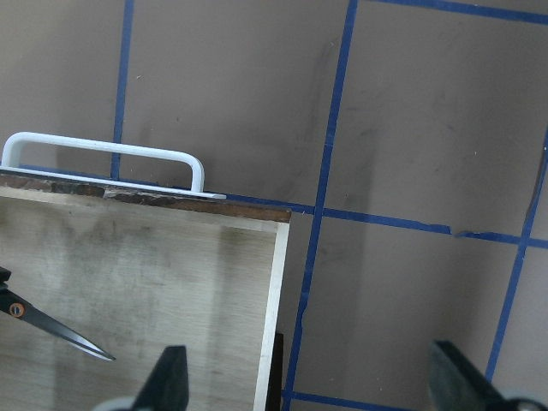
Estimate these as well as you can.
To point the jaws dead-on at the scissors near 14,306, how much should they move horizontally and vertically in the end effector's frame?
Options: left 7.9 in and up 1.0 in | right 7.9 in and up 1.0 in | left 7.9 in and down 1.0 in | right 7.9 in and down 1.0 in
left 7.9 in and down 1.0 in
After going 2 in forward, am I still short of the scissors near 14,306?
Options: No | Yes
Yes
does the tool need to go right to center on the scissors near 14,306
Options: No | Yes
No
